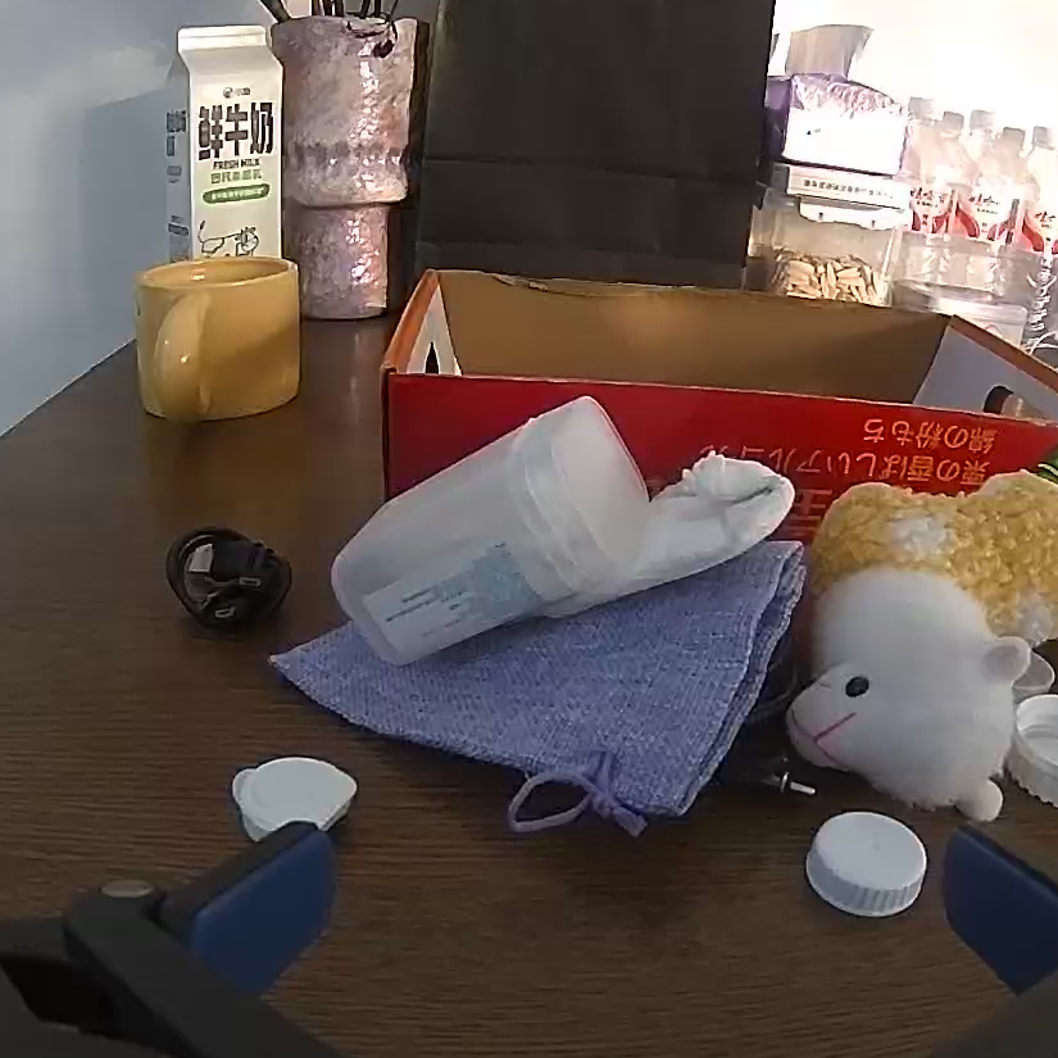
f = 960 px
Seen from the camera, does reaching the small white rounded plastic cap near [863, 863] from its left put the hand between the lavender woven drawstring pouch and the small white rounded plastic cap near [863, 863]? -> yes
To fill a windowsill from end to end, which would you need a smaller number of, the translucent white plastic container near [535, 522] or the small white rounded plastic cap near [863, 863]? -> the translucent white plastic container
Which of the translucent white plastic container near [535, 522] or the small white rounded plastic cap near [863, 863] would a compact lightbox less easily hold for photographing? -> the translucent white plastic container
When passing the lavender woven drawstring pouch over to the small white rounded plastic cap near [863, 863], does the object travel rightward in the photo? -> yes
